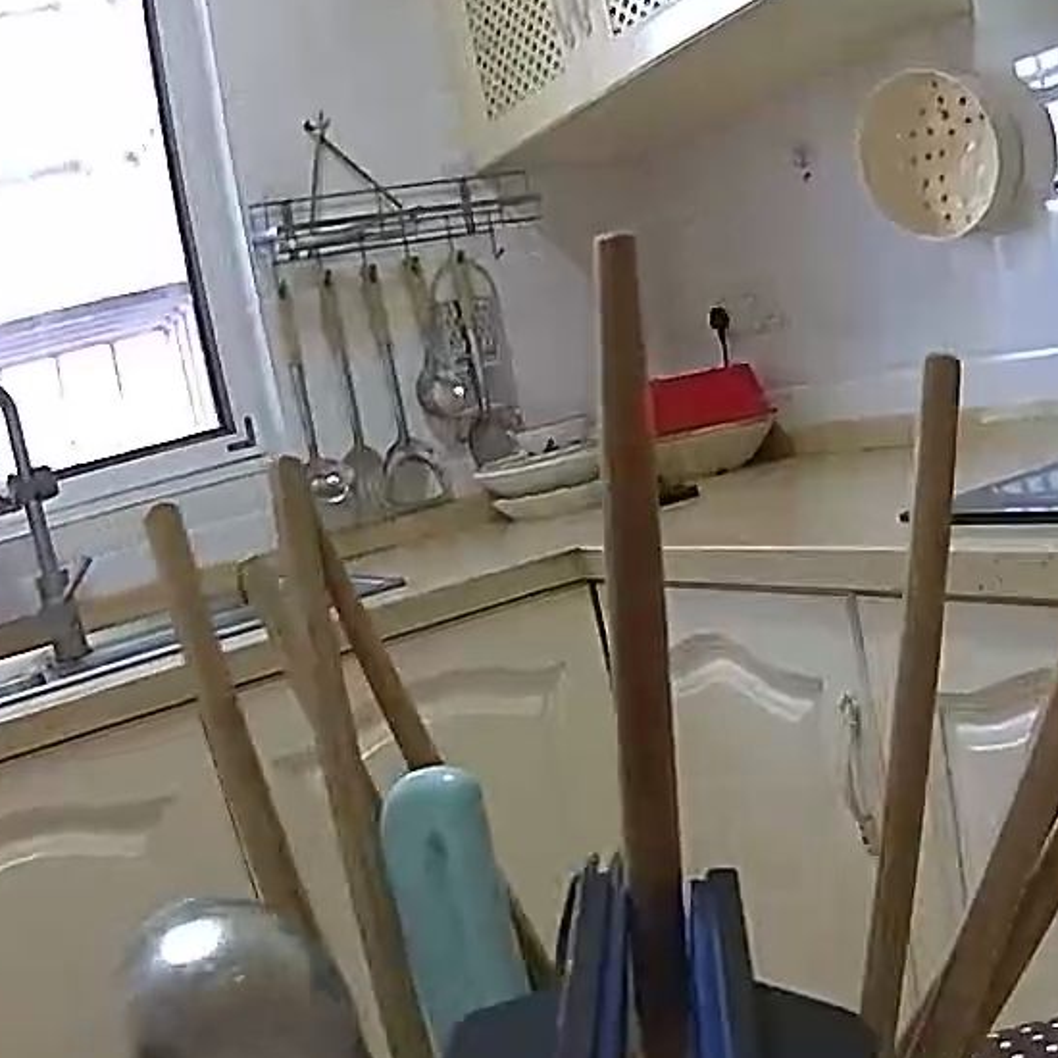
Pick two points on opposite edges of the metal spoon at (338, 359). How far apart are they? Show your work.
True size ≈ 37.0 cm
Edge pixels: (319, 270), (373, 513)
Apparent size = sqrt((373 - 319)^2 + (513 - 270)^2) = 249 px
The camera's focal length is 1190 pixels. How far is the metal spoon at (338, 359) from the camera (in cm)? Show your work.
Depth = focal length * true size / apparent size = 1190 * 37.0 / 249 = 176.8 cm
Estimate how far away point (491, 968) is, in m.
0.188
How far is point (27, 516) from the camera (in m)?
1.317
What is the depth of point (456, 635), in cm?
118.0
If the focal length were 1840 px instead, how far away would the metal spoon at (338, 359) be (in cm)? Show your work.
Depth = focal length * true size / apparent size = 1840 * 37.0 / 249 = 273.4 cm
